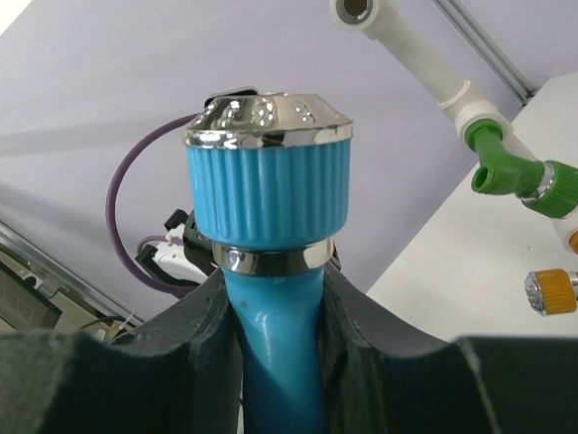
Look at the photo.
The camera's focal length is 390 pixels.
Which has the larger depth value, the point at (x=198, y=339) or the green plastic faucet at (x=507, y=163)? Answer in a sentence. Between the point at (x=198, y=339) and the green plastic faucet at (x=507, y=163), the more distant from the lens is the green plastic faucet at (x=507, y=163).
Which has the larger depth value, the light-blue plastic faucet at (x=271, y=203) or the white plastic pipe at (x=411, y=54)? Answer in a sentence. Between the light-blue plastic faucet at (x=271, y=203) and the white plastic pipe at (x=411, y=54), the more distant from the lens is the white plastic pipe.
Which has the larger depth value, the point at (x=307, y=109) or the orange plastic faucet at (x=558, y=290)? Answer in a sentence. Between the point at (x=307, y=109) and the orange plastic faucet at (x=558, y=290), the more distant from the lens is the orange plastic faucet at (x=558, y=290).
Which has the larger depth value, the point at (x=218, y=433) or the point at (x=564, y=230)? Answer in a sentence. Between the point at (x=218, y=433) and the point at (x=564, y=230), the more distant from the lens is the point at (x=564, y=230).
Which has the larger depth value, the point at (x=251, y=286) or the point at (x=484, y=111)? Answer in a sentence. Between the point at (x=251, y=286) and the point at (x=484, y=111), the more distant from the lens is the point at (x=484, y=111).
